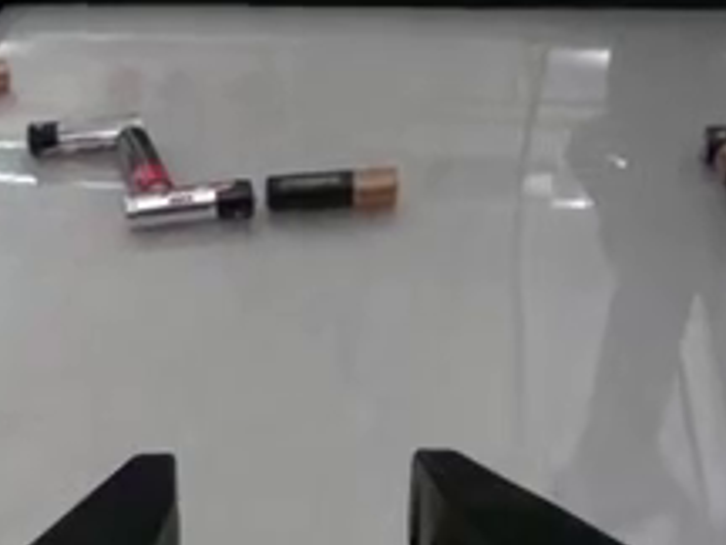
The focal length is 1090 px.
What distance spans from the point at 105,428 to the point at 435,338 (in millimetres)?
107

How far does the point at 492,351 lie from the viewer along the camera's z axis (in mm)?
346

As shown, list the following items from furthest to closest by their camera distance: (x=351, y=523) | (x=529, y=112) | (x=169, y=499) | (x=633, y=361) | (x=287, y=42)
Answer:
1. (x=287, y=42)
2. (x=529, y=112)
3. (x=633, y=361)
4. (x=351, y=523)
5. (x=169, y=499)

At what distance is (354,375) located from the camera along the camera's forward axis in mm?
336

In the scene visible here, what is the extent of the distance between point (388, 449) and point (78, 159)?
0.700 ft

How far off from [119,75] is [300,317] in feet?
0.71

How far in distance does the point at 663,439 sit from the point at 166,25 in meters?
0.36

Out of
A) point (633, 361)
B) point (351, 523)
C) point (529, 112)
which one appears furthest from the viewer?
point (529, 112)

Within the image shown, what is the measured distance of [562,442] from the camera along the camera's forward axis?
12.32 inches

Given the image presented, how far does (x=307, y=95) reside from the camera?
19.53 inches

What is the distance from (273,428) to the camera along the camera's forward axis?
0.32m

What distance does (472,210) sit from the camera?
415 mm

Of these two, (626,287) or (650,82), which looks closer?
(626,287)

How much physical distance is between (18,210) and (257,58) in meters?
0.16

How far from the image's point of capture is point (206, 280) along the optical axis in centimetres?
37.7

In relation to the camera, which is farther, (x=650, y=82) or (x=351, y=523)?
(x=650, y=82)

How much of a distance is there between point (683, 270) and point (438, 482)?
11.75 inches

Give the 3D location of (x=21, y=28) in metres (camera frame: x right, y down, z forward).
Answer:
(-0.185, -0.132, 0.574)

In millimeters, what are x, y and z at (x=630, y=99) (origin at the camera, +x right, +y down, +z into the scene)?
(112, -74, 490)

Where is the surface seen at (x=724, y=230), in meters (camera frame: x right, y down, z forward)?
(0.124, -0.014, 0.403)

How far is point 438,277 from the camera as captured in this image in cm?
37.9

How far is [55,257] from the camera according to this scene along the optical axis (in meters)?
0.39
